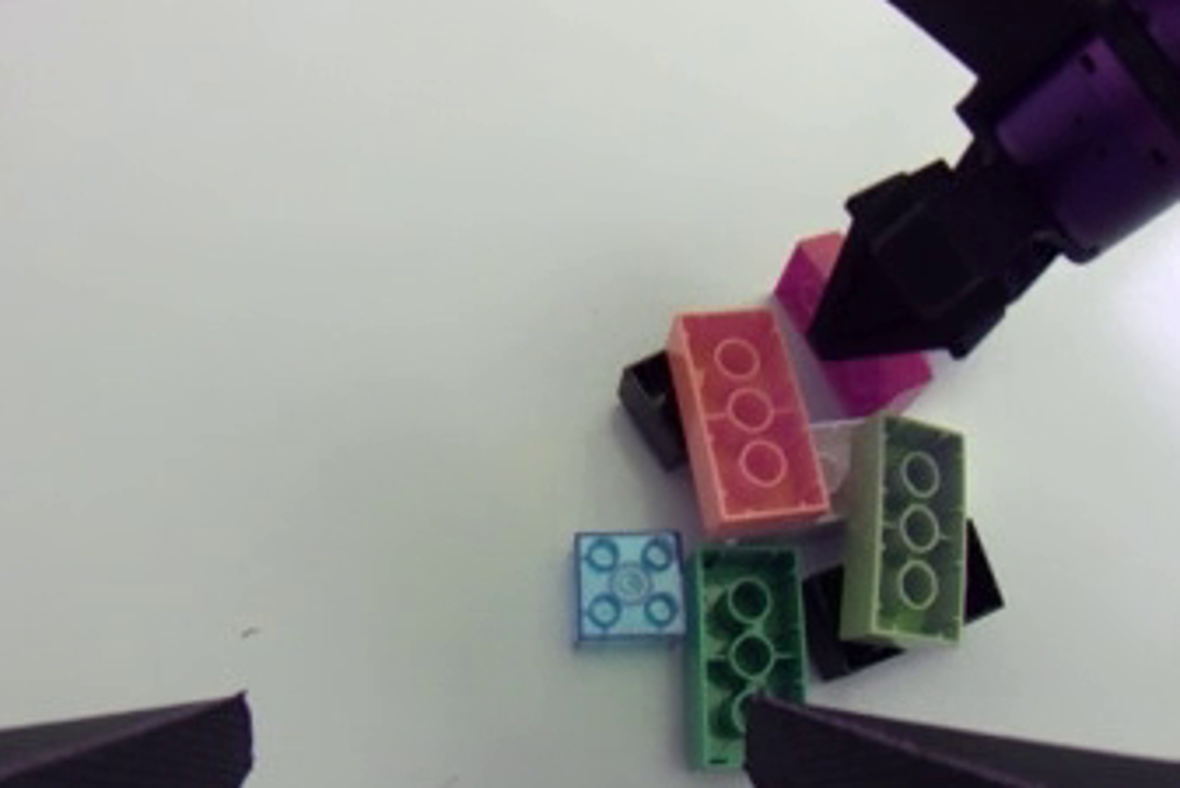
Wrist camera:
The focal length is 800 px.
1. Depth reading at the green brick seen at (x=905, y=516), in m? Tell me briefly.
About 0.203 meters from the camera.
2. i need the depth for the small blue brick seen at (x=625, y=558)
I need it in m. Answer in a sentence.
Its depth is about 0.225 meters.
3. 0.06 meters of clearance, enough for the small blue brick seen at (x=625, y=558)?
Yep.
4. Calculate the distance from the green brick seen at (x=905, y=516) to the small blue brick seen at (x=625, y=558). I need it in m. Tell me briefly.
About 0.082 meters, straight-line.
